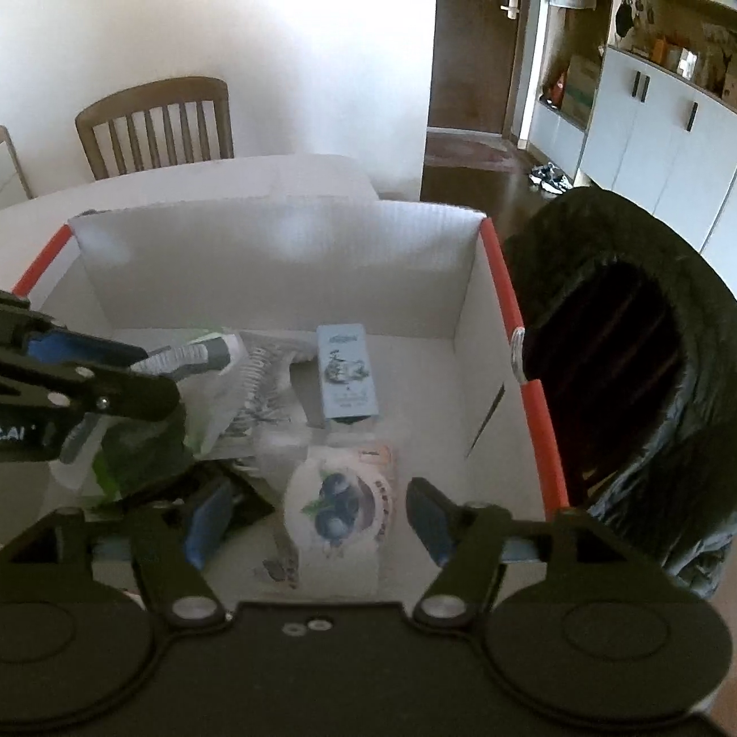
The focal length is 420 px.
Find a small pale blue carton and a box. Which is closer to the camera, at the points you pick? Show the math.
Small pale blue carton: at (347, 382), depth ≈ 23.3 cm
Box: at (413, 272), depth ≈ 25.9 cm
Comparison: 23.3 < 25.9
Closer: small pale blue carton
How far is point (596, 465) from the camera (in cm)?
51.7
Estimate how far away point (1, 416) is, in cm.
9.2
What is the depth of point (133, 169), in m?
1.062
